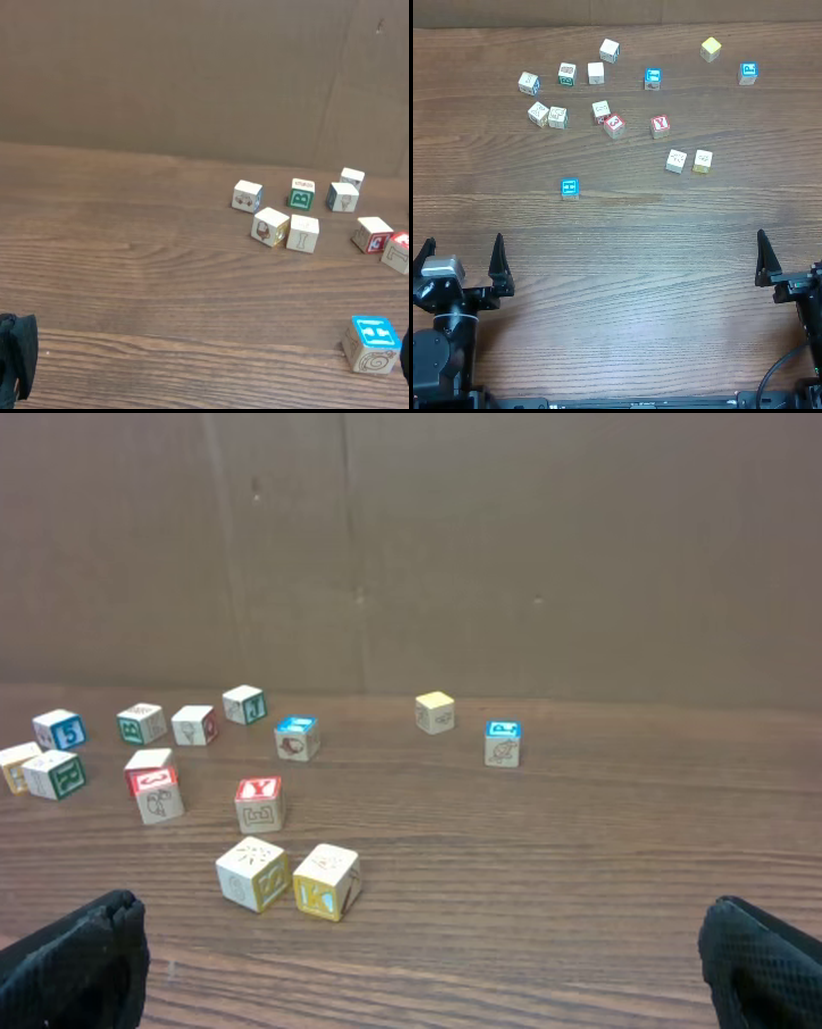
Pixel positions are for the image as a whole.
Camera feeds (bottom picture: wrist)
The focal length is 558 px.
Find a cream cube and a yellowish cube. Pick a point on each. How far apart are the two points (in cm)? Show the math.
Cream cube: pixel (252, 875), depth ~ 32.9 cm
Yellowish cube: pixel (324, 882), depth ~ 32.2 cm
Offset in the image plane ~ 4.4 cm
Depth offset = 32.9 - 32.2 = 0.7 cm
Total distance = sqrt(offset in the image plane**2 + depth offset**2) = sqrt(4.4**2 + 0.7**2) = 4.5 cm
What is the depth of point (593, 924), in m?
0.328
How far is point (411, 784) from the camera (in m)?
0.470
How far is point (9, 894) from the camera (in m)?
0.361
